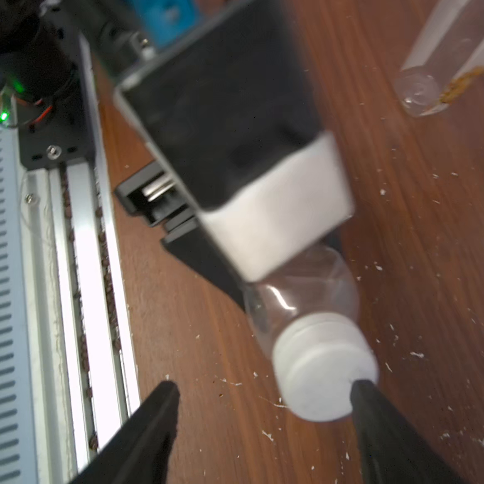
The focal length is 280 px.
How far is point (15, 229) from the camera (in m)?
0.28
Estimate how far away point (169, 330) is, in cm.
26.6
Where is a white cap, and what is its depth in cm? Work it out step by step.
Pixel: (323, 374)
Edges: (278, 383), (369, 348)
Size in pixels = √((369 − 278)² + (383 − 348)²) = 97 px
True size ≈ 3.8 cm
Distance from the camera = focal length × true size ÷ size in pixels = 280 × 3.8 ÷ 97 = 11.0 cm
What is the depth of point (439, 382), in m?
0.27
